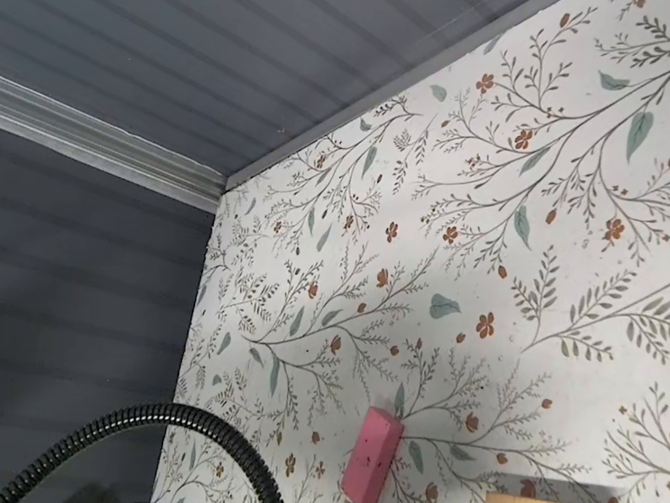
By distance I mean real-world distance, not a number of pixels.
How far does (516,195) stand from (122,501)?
25.50 inches

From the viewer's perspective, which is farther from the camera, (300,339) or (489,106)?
(300,339)

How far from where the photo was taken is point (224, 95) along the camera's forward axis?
708 mm

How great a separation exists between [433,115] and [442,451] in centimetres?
26.8

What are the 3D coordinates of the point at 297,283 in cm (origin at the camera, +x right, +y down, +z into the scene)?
(-3.6, 2.9, 61.4)

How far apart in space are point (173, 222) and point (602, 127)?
67.9 cm

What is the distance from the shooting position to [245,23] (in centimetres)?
57.5

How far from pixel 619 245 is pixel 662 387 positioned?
3.16 inches

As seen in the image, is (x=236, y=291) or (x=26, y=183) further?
(x=26, y=183)

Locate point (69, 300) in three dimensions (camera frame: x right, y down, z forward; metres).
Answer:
(-0.337, 0.054, 0.793)

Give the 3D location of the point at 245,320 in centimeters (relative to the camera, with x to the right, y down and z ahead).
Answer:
(-9.9, 7.1, 68.6)

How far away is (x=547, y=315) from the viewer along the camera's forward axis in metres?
0.35

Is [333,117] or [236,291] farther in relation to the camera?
[236,291]

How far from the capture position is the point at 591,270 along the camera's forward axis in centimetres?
33.6

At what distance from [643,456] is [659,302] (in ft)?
0.25

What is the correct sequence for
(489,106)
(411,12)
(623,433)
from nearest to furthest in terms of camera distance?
(623,433)
(489,106)
(411,12)

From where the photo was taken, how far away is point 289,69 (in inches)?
25.06

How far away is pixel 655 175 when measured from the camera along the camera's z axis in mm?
317

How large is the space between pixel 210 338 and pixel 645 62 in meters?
0.58

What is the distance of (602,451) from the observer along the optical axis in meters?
0.30

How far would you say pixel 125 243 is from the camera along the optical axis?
0.84 metres

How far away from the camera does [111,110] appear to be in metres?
0.79

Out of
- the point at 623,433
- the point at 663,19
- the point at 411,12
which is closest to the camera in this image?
the point at 623,433
